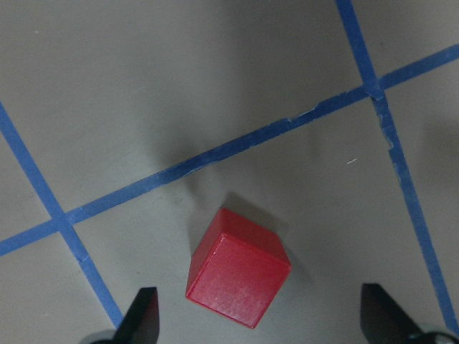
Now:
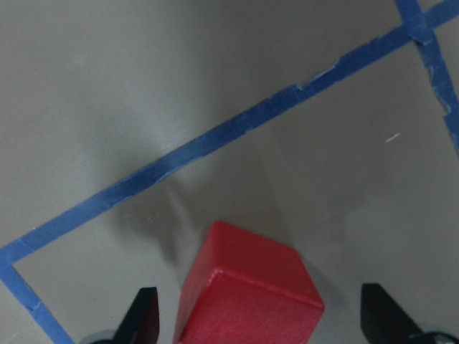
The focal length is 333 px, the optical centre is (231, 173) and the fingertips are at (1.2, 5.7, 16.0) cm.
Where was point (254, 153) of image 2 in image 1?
[254, 162]
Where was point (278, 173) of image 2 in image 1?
[269, 178]
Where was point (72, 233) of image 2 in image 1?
[119, 206]
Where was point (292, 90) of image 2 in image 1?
[284, 122]
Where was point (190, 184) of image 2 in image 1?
[207, 179]
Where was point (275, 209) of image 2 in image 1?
[265, 203]
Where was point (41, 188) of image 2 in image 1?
[102, 172]
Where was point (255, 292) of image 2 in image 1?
[247, 252]
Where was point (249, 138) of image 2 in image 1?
[251, 151]
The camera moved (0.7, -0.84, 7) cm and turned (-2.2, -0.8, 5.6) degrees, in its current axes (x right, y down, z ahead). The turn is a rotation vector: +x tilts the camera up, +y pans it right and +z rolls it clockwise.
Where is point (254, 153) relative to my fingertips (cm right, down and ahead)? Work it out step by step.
Match in image 1: (254, 162)
Lens distortion: small
Without the rotation = (254, 162) rotated by (2.2, 0.8, -5.6) degrees = (257, 147)
Disparity in y = 147 - 153 = -6 px, too small to triangulate
Estimated depth ~ 16.6 cm
Right of the camera = (x - centre x) * depth / focal length = (254 - 231) * 16.6 / 333 = 1.1 cm
Down from the camera = (y - centre y) * depth / focal length = (153 - 173) * 16.6 / 333 = -1.0 cm
From the fingertips = (right, down, depth) - fingertips = (1.1, -1.0, 16.6) - (1.2, 5.7, 16.0) = (-0.1, -6.7, 0.6) cm
Between the fingers? no
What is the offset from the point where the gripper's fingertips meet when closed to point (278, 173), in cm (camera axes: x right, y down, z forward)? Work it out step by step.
Match in image 1: (269, 178)
Lens distortion: small
Without the rotation = (269, 178) rotated by (2.2, 0.8, -5.6) degrees = (273, 161)
Disparity in y = 161 - 173 = -12 px
Pixels from centre = 161 - 173 = -12 px
Depth = (focal length * move down - pixels from centre * move ahead) / disparity = (333 * (-0.84) - (-12) * 7) / (-12) = (-279.72 - (-84)) / (-12) = -195.72 / (-12) = 16.3 cm
Right of the camera = (x - centre x) * depth / focal length = (278 - 231) * 16.3 / 333 = 2.3 cm
Down from the camera = (y - centre y) * depth / focal length = (173 - 173) * 16.3 / 333 = 0.0 cm
From the fingertips = (right, down, depth) - fingertips = (2.3, 0.0, 16.3) - (1.2, 5.7, 16.0) = (1.1, -5.7, 0.3) cm
Between the fingers? no
